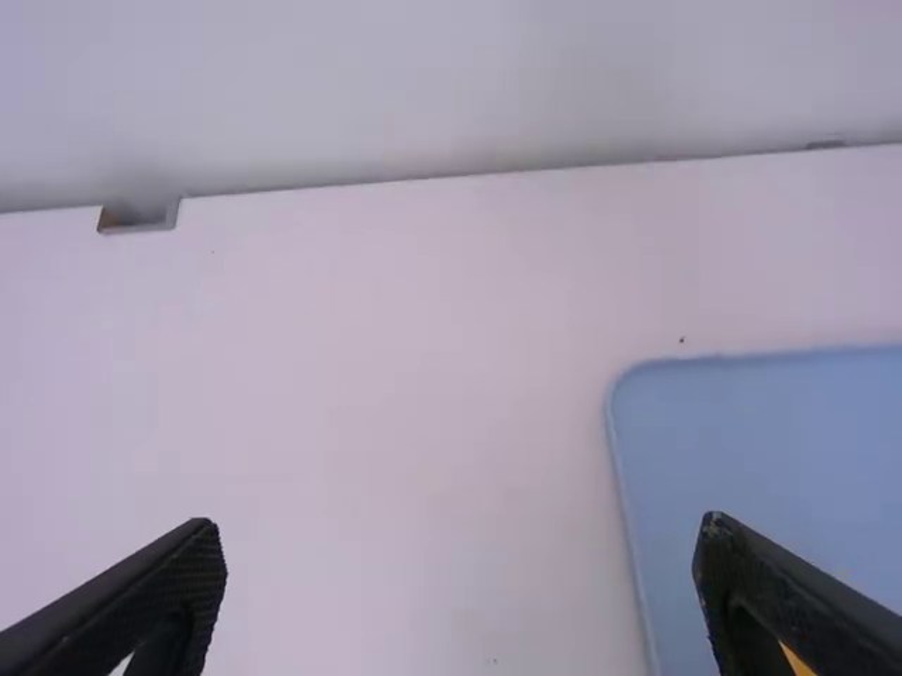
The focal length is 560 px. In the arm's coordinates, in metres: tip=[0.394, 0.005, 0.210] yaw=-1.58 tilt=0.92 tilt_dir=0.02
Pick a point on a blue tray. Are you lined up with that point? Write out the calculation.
Blue tray: pixel (761, 466)
Spot straight below the gripper: (477, 600)
Offset right in the image ≈ 0.177 m
Offset up in the image ≈ 0.073 m
Image right, in the arm's axes = (cos(yaw), sin(yaw)) = (cos(-1.58), sin(-1.58)) = (-0.009, -1.000)
Image up, in the arm's axes = (-sin(yaw), cos(yaw)) = (1.000, -0.009)
Move = offset right * image right + offset up * image up = 0.177 * (-0.009, -1.000) + 0.073 * (1.000, -0.009) = (0.071, -0.178) m
New position = tip + move = (0.394, 0.005) + (0.071, -0.178) = (0.465, -0.173) m
Length of the move = sqrt(0.071^2 + (-0.178)^2) = 0.192 m
Lined up (within 0.02 m)? 0.192 >= 0.02, so no
